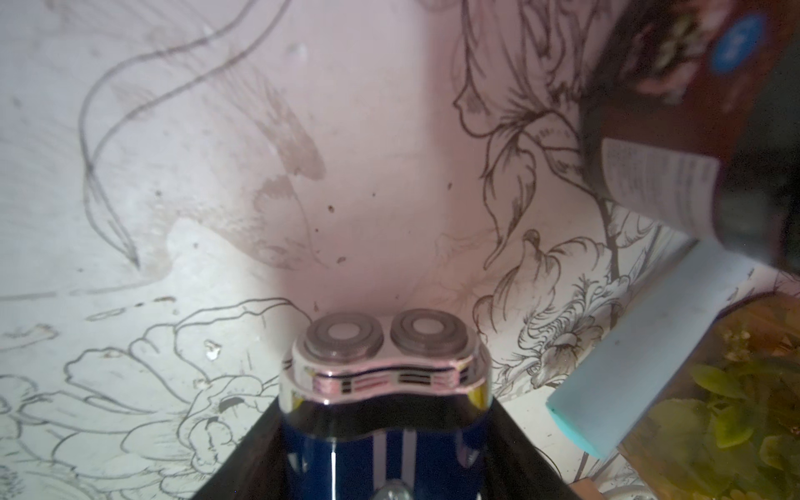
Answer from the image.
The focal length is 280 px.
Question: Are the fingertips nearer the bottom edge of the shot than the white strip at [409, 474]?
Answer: no

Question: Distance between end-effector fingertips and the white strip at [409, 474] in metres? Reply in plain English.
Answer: approx 0.036m

